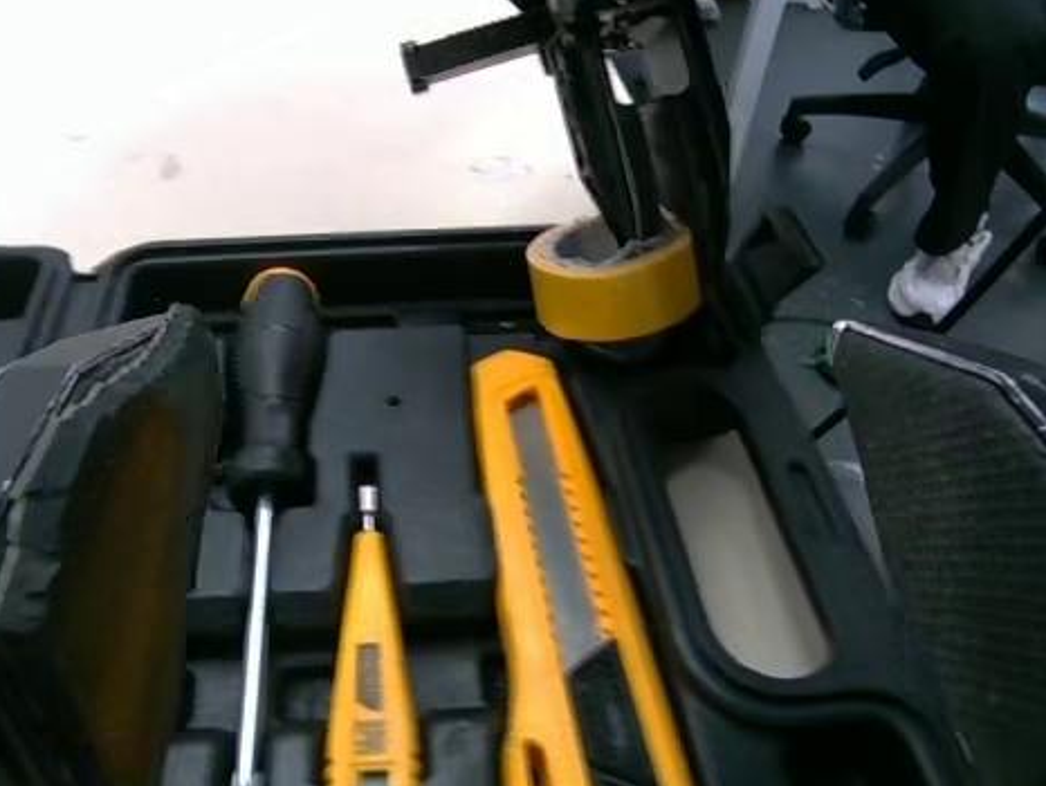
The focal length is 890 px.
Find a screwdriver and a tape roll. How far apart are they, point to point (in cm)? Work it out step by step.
Screwdriver: at (277, 353), depth ≈ 24.2 cm
Tape roll: at (600, 290), depth ≈ 22.9 cm
Difference across the image ≈ 8.8 cm
Depth difference = 24.2 - 22.9 = 1.3 cm
Straight-line distance = sqrt(difference across the image^2 + depth difference^2) = sqrt(8.8^2 + 1.3^2) = 8.9 cm
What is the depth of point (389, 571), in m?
0.208
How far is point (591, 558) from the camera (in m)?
0.208
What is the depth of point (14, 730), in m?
0.059
